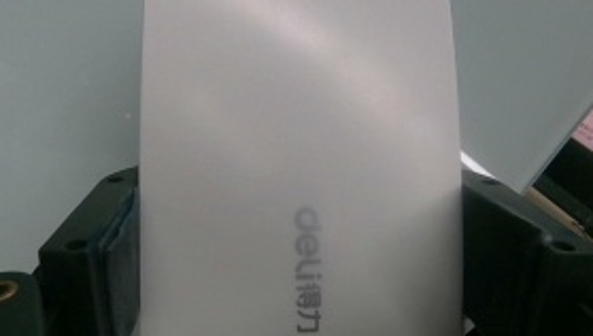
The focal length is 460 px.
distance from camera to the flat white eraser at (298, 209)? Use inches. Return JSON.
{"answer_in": 3.5}
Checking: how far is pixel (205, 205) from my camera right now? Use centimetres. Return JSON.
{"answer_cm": 8.7}
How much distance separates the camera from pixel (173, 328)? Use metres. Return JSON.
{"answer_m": 0.085}
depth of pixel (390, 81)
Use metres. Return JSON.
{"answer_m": 0.092}
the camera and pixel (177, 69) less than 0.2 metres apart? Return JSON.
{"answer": true}
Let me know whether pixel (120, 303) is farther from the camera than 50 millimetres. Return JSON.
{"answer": true}
